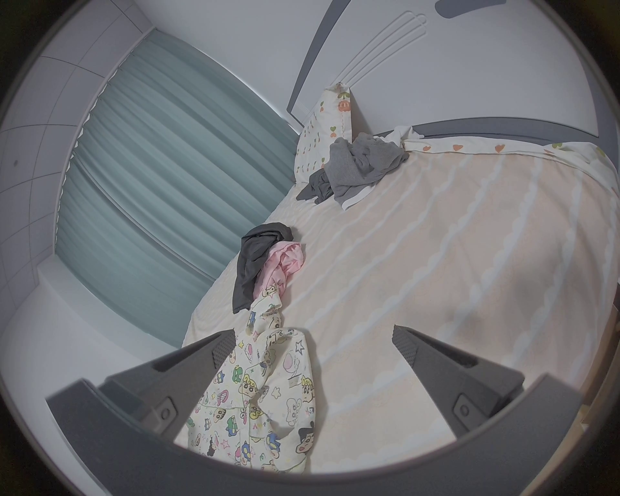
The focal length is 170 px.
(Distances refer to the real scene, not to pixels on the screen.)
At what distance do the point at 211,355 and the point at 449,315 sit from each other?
0.726 ft

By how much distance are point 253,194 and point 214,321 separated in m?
1.142

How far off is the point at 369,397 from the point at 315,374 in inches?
3.83

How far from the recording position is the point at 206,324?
0.822m

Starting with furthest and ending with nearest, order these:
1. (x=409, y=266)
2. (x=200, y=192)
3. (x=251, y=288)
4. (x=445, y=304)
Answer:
1. (x=200, y=192)
2. (x=251, y=288)
3. (x=409, y=266)
4. (x=445, y=304)

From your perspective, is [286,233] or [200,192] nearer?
[286,233]

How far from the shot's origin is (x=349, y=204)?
0.467 metres

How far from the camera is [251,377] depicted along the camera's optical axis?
0.269 metres

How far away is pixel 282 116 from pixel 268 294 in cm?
152.7

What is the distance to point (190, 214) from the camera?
4.497ft

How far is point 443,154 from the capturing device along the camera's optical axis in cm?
28.9

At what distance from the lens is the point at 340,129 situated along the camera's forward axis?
1.747 feet

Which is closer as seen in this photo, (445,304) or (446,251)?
(445,304)

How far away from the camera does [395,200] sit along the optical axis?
1.112 feet

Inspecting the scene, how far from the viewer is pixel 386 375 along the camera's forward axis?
6.06 inches

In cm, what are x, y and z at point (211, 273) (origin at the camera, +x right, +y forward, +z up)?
(-106.9, 165.4, -27.6)

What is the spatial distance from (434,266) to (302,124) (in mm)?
1286

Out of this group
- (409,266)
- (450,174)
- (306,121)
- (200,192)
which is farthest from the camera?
(200,192)

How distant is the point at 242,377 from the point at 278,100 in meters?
1.583

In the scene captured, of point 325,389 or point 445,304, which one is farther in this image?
point 325,389

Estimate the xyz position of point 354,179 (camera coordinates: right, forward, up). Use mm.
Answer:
(126, 435, 192)

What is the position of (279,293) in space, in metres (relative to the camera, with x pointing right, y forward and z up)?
(-0.078, 0.423, -0.118)

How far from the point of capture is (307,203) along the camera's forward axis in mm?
720
